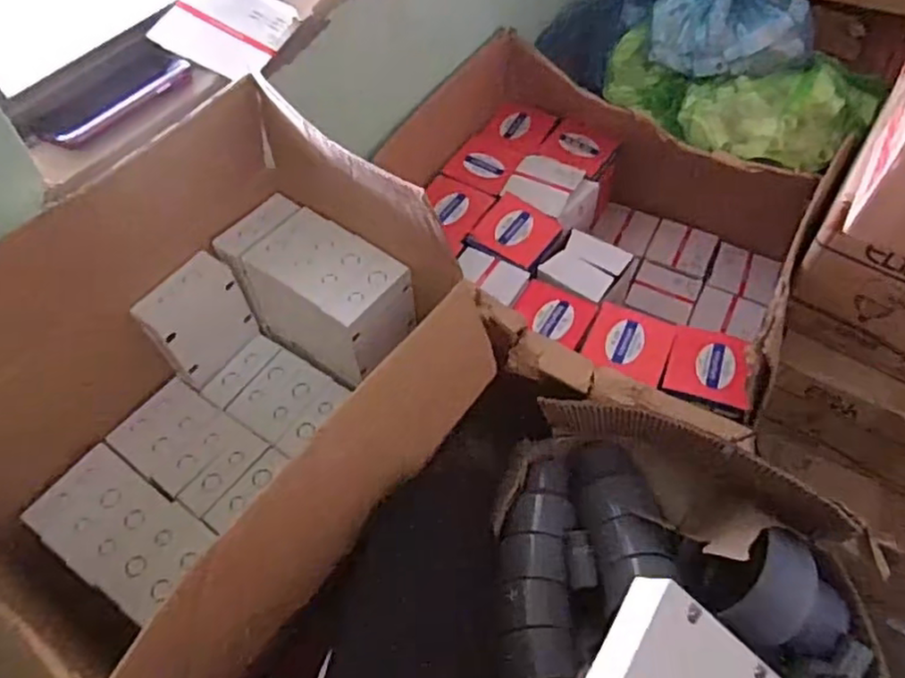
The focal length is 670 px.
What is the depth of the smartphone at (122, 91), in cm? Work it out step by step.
Edges: (50, 143), (174, 56)
Actual size across the view ≈ 15.1 cm
Size in the image = √((174 - 50)² + (143 - 56)²) = 151 px
Depth = focal length · actual size / size in the image = 670 · 15.1 / 151 = 67.0 cm
